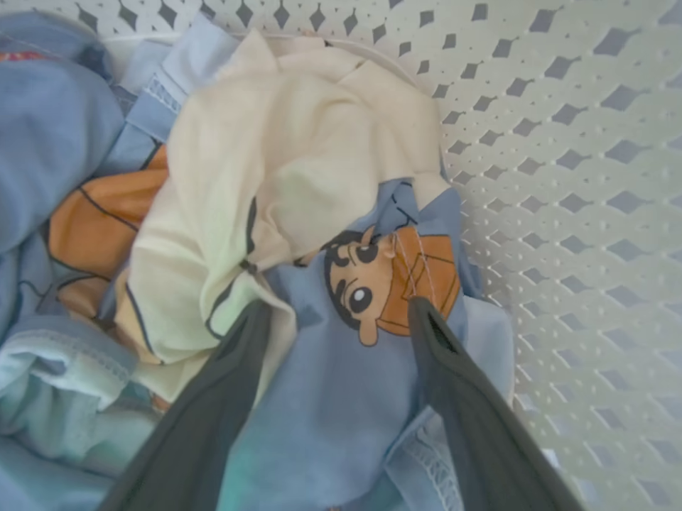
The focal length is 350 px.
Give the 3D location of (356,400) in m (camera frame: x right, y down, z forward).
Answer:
(0.004, 0.041, 0.098)

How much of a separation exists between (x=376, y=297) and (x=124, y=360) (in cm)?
7.8

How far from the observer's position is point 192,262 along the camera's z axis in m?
0.10

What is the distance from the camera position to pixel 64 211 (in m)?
0.10

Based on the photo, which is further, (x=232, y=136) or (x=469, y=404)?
(x=232, y=136)

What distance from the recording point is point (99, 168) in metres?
0.11

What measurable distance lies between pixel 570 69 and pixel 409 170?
0.172 ft

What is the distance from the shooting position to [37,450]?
0.306 feet

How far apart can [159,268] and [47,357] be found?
3.5 centimetres

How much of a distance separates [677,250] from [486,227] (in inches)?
2.58

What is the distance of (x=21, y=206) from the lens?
0.324 ft

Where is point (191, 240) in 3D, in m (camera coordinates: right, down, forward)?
(-0.044, -0.004, 0.103)

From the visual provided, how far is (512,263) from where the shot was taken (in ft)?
0.43

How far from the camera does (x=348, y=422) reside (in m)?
0.10

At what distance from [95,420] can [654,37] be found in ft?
0.56

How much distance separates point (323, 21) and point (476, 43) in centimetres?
5.0

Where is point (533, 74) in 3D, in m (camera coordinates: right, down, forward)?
(0.052, -0.049, 0.090)

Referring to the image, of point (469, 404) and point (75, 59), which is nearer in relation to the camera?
point (469, 404)

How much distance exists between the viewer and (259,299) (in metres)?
0.10

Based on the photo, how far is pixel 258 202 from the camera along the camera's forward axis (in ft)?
0.32
